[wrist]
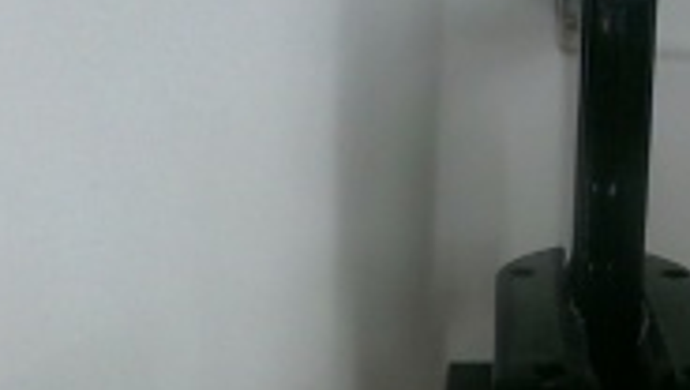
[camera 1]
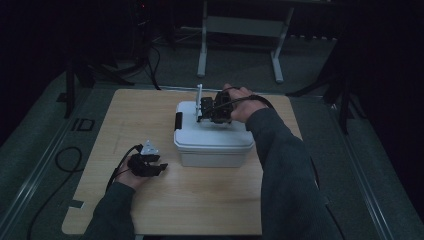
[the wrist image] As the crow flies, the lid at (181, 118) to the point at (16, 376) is 0.07 metres.
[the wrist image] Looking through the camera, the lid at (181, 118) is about 0.20 metres away.
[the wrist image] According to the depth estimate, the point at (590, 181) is 0.08 metres from the camera.
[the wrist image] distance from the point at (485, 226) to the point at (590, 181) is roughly 0.12 metres
